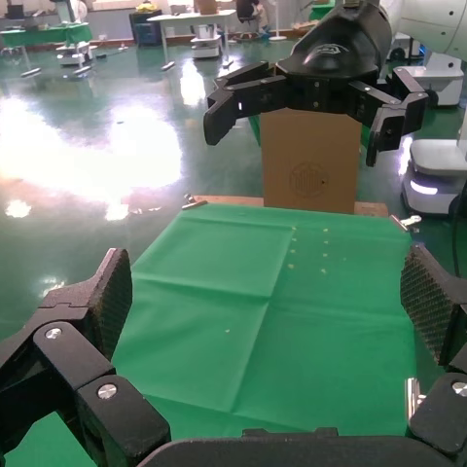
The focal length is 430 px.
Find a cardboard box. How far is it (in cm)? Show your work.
Position in the image: (310, 140)
Edge pixels: (262, 156), (358, 164)
Size in the image = sqrt((358 - 262)^2 + (164 - 156)^2) = 96 px
Actual size: about 34.4 cm
Distance = focal length * actual size / size in the image = 430 * 34.4 / 96 = 154.1 cm
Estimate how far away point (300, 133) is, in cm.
145.4
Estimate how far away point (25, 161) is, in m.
2.845
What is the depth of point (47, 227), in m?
2.175
